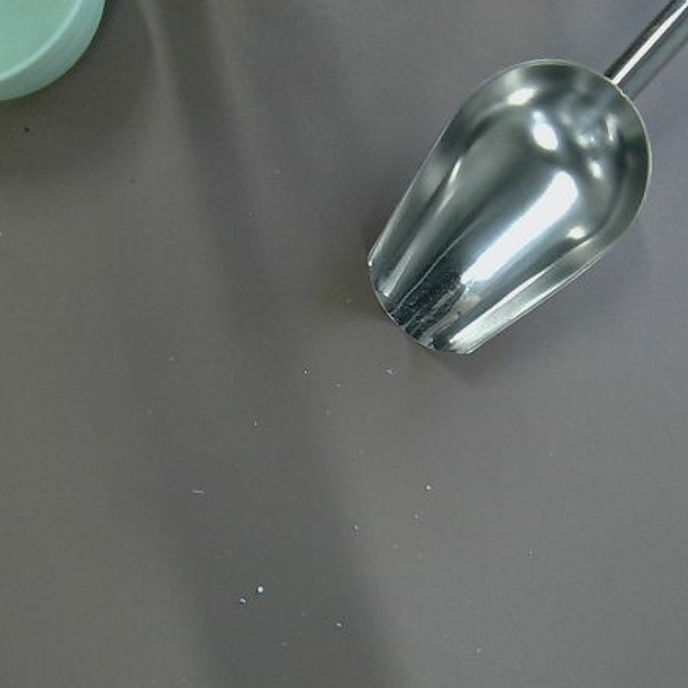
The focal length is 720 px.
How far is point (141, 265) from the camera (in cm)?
38.4
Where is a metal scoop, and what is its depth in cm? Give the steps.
Position in the image: (513, 205)
Edges: (467, 97), (633, 218)
Span in the image = √((633 - 467)² + (218 - 97)²) = 205 px
Actual span ≈ 9.5 cm
Distance from the camera = focal length · actual span / span in the image = 720 · 9.5 / 205 = 33.4 cm
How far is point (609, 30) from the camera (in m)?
0.372
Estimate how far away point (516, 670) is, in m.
0.369
